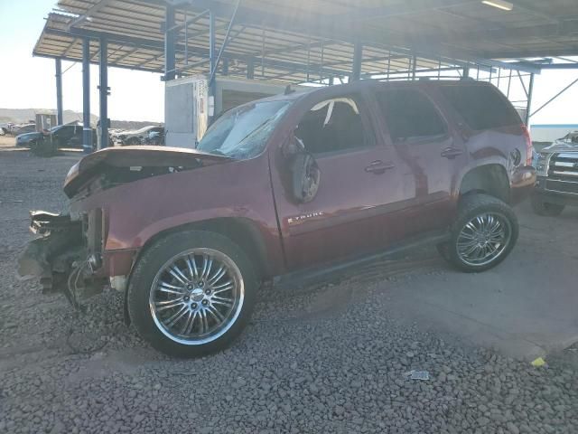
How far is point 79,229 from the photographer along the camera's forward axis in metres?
3.88

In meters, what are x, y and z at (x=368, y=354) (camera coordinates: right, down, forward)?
(0.56, 0.98, 3.36)

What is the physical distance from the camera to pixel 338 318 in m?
3.96

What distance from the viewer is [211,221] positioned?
343 centimetres

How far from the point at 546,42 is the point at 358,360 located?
14219mm

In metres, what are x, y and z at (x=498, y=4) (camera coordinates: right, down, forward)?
(4.19, -4.24, 9.42)

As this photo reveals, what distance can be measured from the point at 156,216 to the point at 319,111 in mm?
1793

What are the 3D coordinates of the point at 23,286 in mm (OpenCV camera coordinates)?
(-2583, 673, 4602)

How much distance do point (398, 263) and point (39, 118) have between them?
124 ft

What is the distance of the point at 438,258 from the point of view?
18.1 feet

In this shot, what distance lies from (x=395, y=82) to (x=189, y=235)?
252 centimetres

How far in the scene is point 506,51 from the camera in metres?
16.2

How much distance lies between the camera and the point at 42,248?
359 cm

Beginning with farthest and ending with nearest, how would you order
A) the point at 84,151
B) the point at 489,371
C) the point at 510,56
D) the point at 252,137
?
the point at 84,151
the point at 510,56
the point at 252,137
the point at 489,371

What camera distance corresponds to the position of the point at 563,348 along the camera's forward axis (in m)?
3.41

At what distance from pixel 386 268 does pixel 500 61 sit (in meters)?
15.9

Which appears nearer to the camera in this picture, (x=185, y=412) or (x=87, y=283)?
(x=185, y=412)

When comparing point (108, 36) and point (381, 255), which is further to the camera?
point (108, 36)

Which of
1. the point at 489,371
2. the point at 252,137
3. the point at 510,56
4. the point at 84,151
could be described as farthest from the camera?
the point at 84,151

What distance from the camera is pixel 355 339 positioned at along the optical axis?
359 cm

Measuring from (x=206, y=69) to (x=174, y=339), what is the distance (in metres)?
22.1

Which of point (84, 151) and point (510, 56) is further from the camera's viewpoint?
point (84, 151)

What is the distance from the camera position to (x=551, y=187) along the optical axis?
7590 mm
